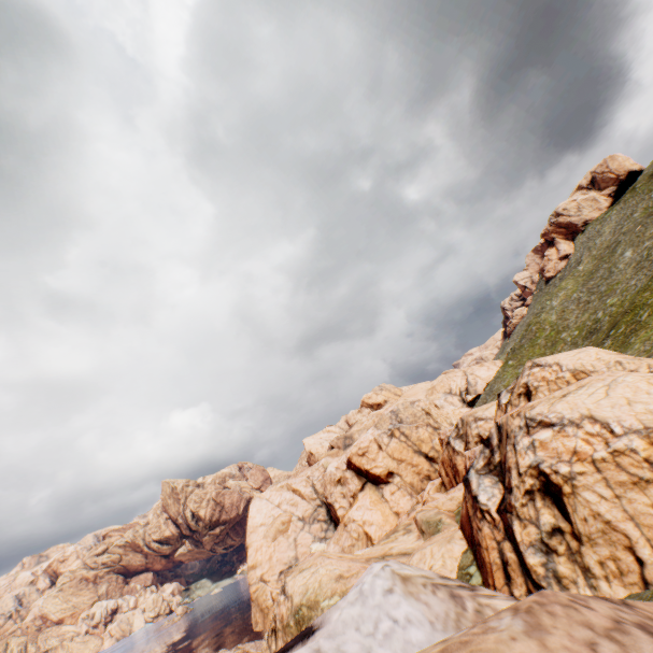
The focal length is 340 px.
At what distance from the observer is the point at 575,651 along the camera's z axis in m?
2.97

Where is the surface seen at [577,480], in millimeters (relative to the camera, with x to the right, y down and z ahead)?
(9420, 5785, 13054)

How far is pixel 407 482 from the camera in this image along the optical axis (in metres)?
61.5

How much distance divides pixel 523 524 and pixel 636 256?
66942mm

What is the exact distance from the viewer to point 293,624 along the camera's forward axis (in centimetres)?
2565

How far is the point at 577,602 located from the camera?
361cm

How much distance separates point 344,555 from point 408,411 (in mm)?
41182

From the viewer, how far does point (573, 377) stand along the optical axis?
84.1 ft

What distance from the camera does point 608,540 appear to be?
39.1ft

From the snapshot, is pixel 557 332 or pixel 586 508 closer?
pixel 586 508

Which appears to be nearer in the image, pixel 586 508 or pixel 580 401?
pixel 586 508

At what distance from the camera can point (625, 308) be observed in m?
46.9

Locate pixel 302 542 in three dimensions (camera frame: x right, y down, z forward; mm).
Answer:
(-4483, 41547, 66733)

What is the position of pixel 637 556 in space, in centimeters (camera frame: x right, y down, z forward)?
(994, 736, 1115)

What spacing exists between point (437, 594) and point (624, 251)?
8230 centimetres

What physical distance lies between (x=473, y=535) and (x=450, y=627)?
15.5 m

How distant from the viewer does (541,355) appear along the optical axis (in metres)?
65.3

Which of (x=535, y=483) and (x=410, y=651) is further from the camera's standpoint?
(x=535, y=483)

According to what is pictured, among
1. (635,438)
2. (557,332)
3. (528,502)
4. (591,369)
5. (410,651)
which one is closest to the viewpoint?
(410,651)

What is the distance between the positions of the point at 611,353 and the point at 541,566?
20.3 m

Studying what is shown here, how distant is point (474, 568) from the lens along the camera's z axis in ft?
59.3

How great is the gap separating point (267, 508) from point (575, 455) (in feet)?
235

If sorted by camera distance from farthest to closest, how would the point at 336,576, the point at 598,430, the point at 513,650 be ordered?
the point at 336,576 > the point at 598,430 > the point at 513,650
